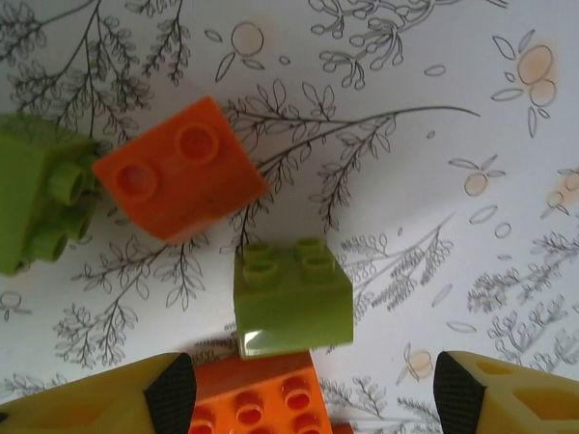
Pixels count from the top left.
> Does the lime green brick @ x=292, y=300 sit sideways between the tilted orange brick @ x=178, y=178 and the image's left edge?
No
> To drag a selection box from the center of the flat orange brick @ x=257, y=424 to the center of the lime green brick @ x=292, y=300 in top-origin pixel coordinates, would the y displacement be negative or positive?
Negative
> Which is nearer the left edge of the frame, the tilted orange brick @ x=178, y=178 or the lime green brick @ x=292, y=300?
The tilted orange brick
